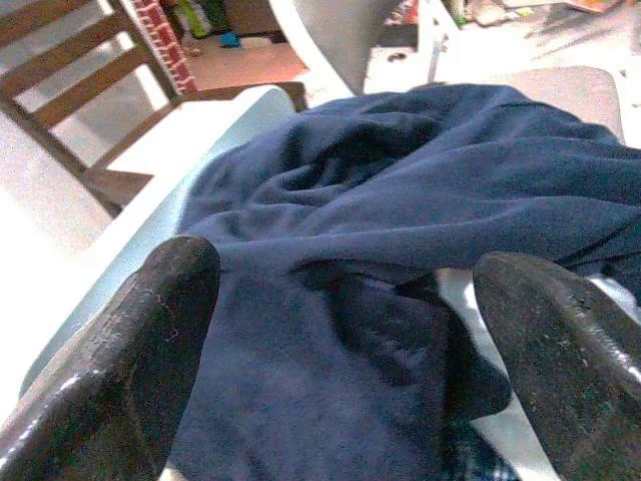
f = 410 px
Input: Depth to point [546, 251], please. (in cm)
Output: Estimated at 15.9cm.
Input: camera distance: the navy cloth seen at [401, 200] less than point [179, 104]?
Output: yes
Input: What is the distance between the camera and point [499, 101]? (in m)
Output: 0.254m from the camera.
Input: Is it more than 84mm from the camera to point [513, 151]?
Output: yes
